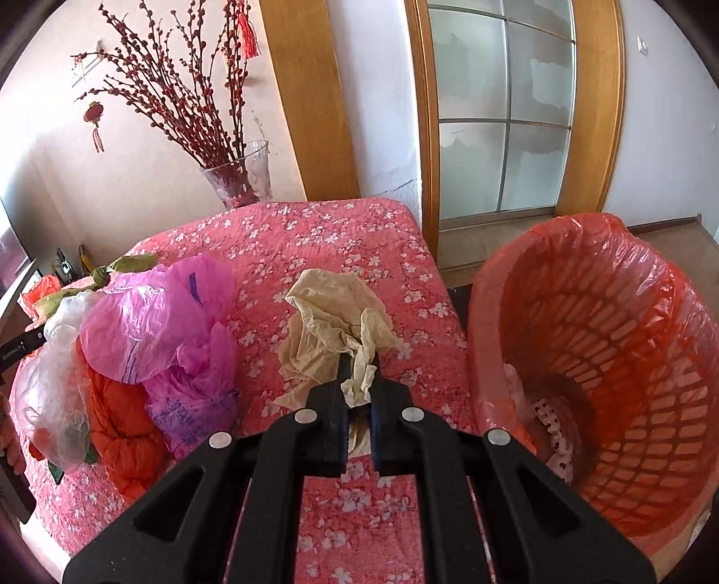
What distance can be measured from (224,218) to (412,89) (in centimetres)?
64.1

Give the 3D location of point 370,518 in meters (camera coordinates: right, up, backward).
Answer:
(0.005, -0.101, -0.094)

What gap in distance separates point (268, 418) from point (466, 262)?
1.17 metres

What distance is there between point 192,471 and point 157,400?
91mm

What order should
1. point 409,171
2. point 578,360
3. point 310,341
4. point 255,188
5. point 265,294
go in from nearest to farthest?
point 310,341, point 265,294, point 578,360, point 255,188, point 409,171

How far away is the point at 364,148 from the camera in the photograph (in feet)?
2.35

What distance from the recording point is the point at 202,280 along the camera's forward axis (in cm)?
16.0

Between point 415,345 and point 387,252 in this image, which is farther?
point 387,252

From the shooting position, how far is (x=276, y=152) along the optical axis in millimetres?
681

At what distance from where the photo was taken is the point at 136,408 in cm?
11.1

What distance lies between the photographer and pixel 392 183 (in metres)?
0.81

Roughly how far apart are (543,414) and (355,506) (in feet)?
1.13

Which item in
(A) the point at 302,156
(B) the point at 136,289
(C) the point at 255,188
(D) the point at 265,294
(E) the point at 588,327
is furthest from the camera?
(A) the point at 302,156

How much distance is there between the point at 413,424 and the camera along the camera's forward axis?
0.236 feet

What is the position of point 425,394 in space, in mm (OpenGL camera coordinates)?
(34, -51, -131)

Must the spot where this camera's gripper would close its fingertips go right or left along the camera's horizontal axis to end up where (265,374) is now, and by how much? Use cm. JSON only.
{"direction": "left", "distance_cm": 5.7}

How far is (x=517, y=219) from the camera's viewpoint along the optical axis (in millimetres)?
1315

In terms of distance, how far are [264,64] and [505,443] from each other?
2.633ft

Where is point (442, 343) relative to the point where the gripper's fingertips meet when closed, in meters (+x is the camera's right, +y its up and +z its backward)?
(0.046, 0.008, -0.022)

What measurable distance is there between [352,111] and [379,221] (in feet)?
1.89

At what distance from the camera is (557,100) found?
2.697 feet

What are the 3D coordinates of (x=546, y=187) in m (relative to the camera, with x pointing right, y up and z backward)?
(1.030, 0.578, -1.193)

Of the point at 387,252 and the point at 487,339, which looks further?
the point at 387,252

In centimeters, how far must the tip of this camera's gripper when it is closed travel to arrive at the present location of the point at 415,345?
3.9

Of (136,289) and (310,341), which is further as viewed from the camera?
(136,289)

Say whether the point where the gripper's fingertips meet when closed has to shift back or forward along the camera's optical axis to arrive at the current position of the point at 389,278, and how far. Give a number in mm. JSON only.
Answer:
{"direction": "forward", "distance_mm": 62}

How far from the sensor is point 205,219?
0.27m
